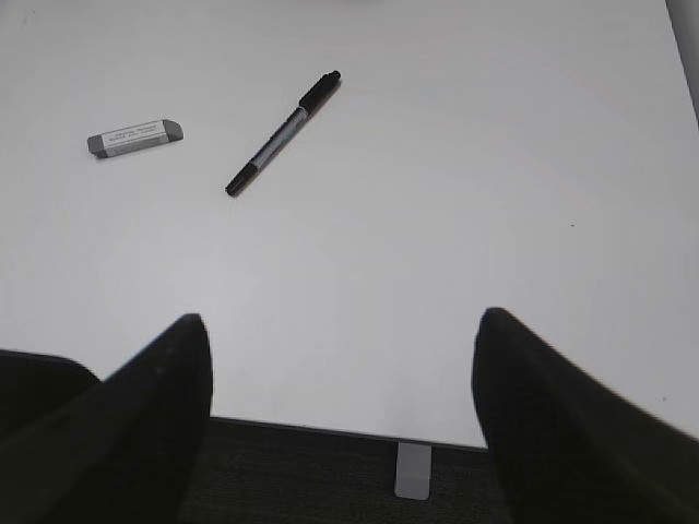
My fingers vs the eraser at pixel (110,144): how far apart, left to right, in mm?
162 millimeters to the left
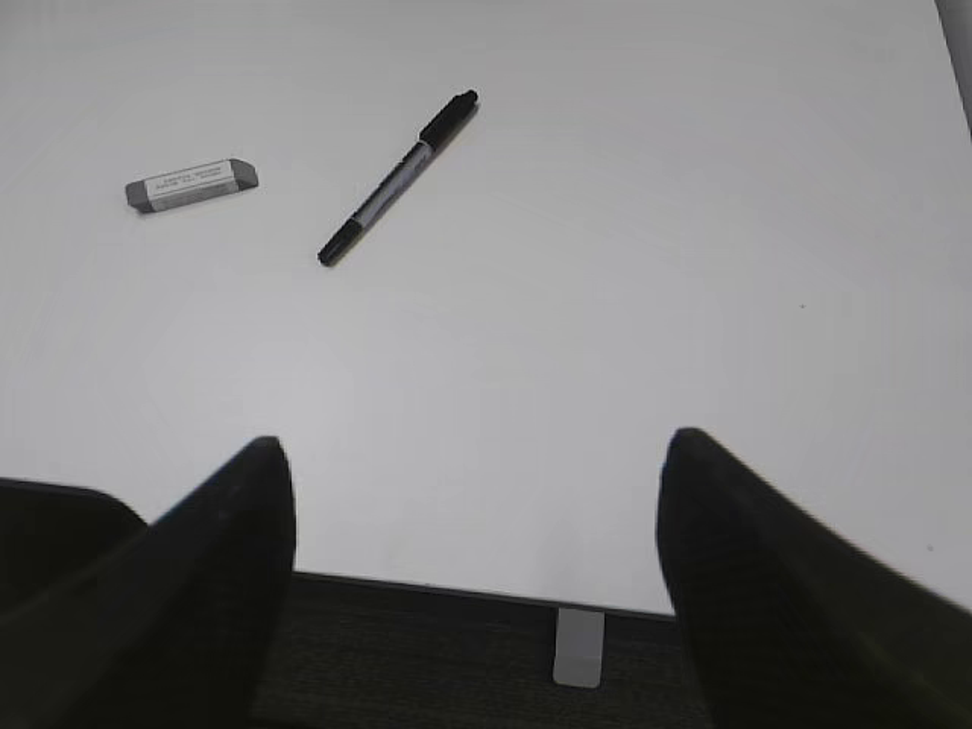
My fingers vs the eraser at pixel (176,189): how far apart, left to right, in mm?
151 millimeters to the left
